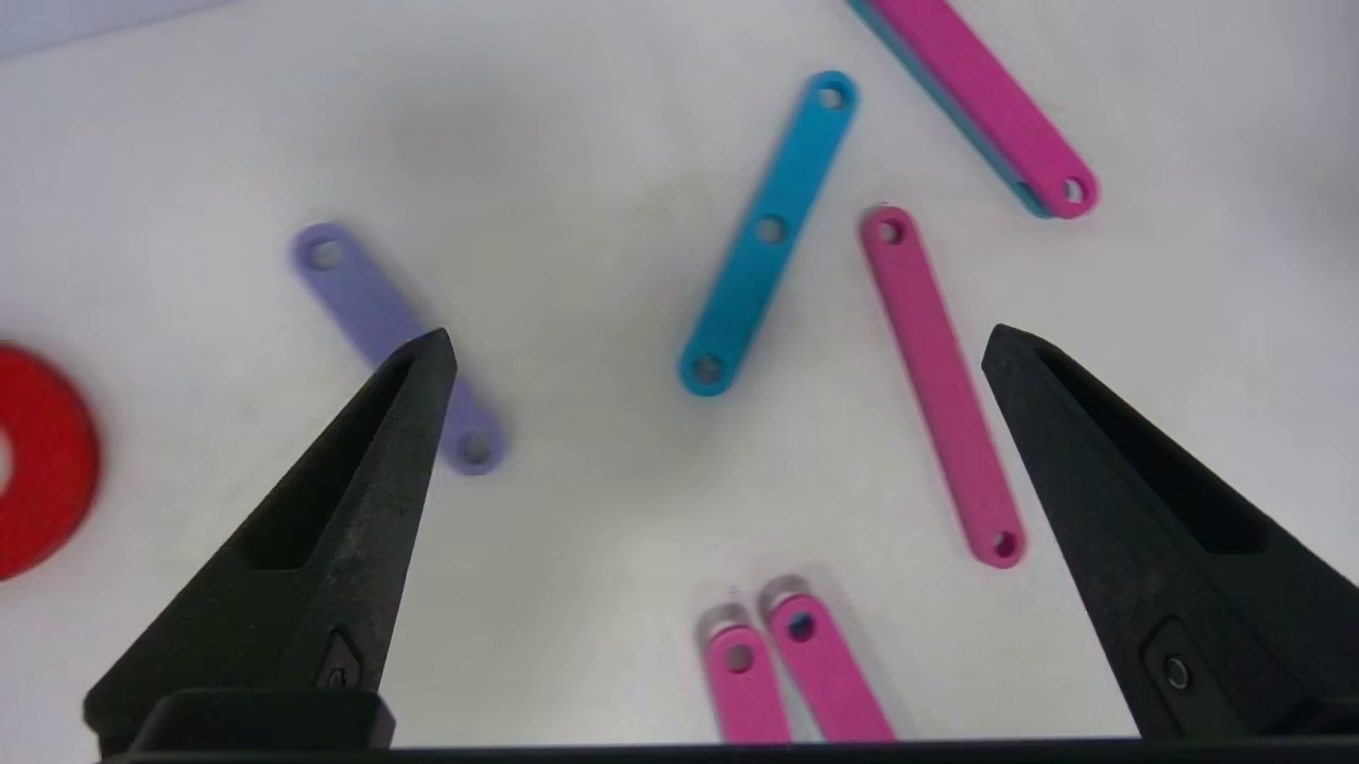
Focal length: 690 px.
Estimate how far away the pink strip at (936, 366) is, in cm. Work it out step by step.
Real span ≈ 12.7 cm
Edge pixels: (880, 208), (1007, 566)
Span in pixels = √((1007 - 880)² + (566 - 208)²) = 380 px
Distance = focal length × real span / span in pixels = 690 × 12.7 / 380 = 23.1 cm
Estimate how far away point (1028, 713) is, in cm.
23.4
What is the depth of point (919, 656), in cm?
22.8
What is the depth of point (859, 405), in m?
0.230
